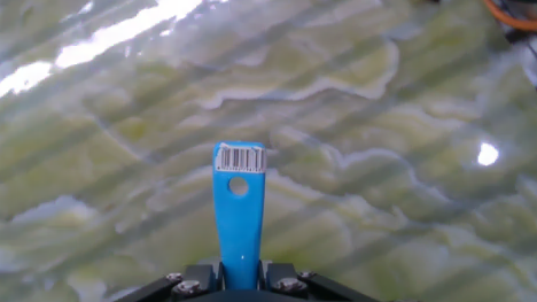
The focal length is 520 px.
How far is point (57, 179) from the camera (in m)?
0.365
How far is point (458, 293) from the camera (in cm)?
33.1
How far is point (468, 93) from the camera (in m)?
0.346
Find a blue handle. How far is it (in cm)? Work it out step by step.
Location: (240, 156)
Edges: (216, 215), (262, 215)
Apparent size = 262 - 216 = 46 px
Physical size: about 1.4 cm
Depth = focal length * physical size / apparent size = 520 * 1.4 / 46 = 15.8 cm
